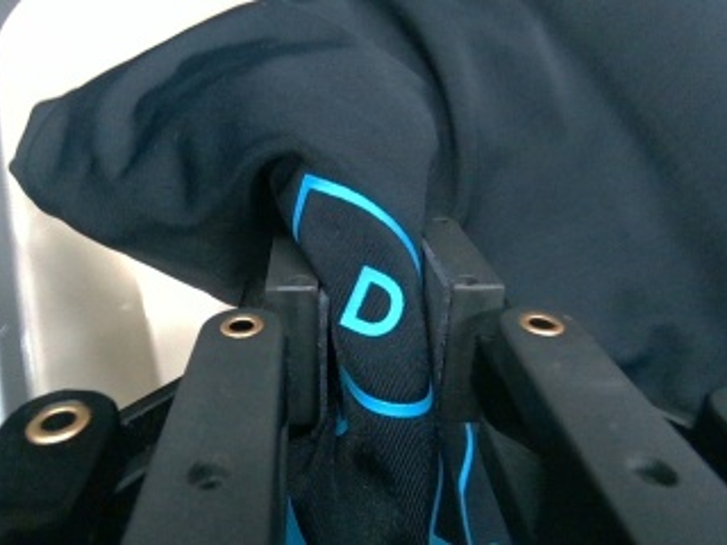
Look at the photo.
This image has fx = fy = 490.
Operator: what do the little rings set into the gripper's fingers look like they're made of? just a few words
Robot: brass or similar metal
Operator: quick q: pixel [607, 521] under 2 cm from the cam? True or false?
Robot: false
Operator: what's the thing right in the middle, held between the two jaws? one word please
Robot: fabric
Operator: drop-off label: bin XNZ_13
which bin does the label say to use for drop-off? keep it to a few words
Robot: bin XNZ_13
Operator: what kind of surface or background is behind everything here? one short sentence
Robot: there's a pale, slightly shiny surface showing at the left.
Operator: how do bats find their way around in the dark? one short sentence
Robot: many bats make high-pitched calls and listen for the echoes.
